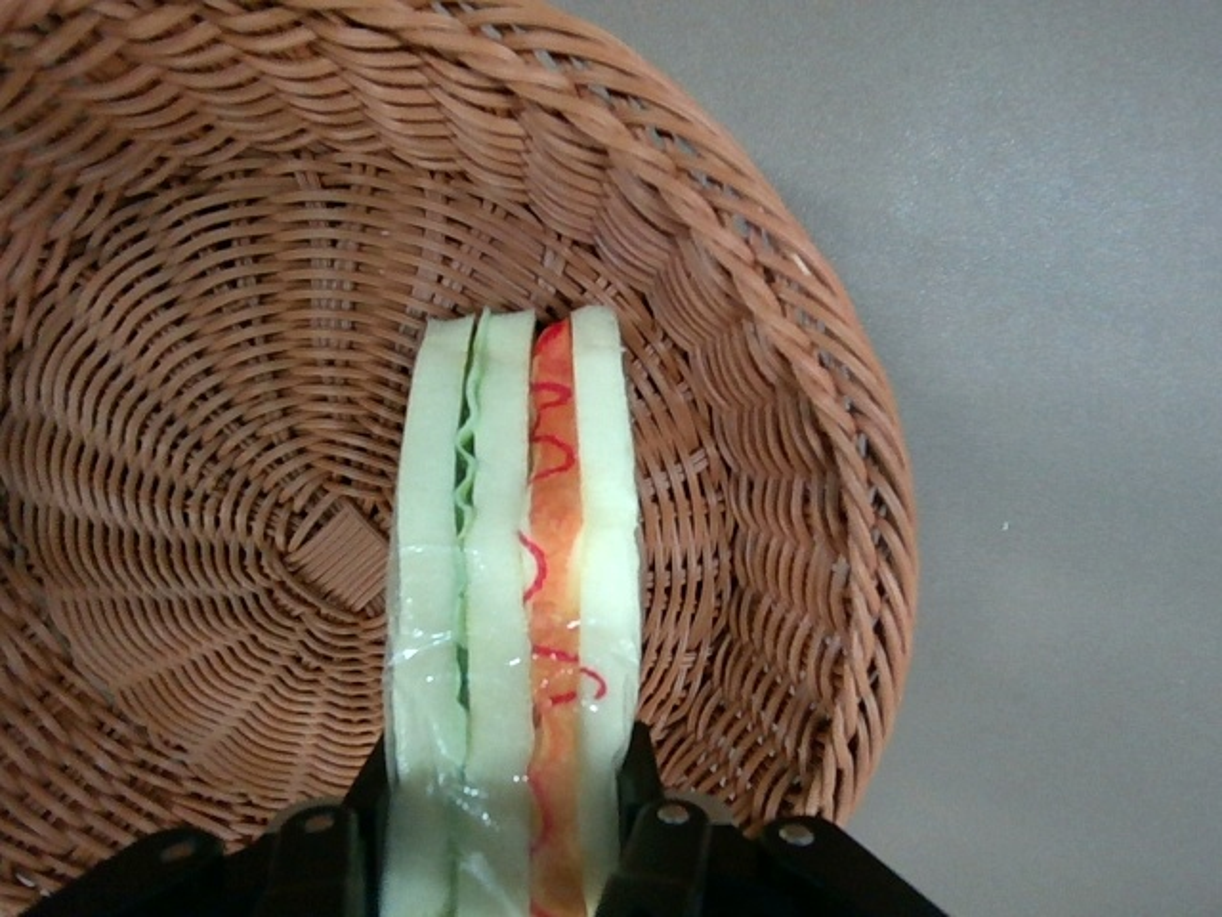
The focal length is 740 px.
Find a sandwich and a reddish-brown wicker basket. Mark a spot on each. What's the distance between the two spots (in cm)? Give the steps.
Sandwich: at (506, 612), depth: about 13.5 cm
Reddish-brown wicker basket: at (172, 480), depth: about 20.7 cm
Difference in the image plane: about 10.7 cm
Depth difference = 20.7 - 13.5 = 7.2 cm
Straight-line distance = sqrt(difference in the image plane^2 + depth difference^2) = sqrt(10.7^2 + 7.2^2) = 12.9 cm
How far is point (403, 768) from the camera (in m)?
0.131
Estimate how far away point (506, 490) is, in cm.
14.3
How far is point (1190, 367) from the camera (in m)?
0.200
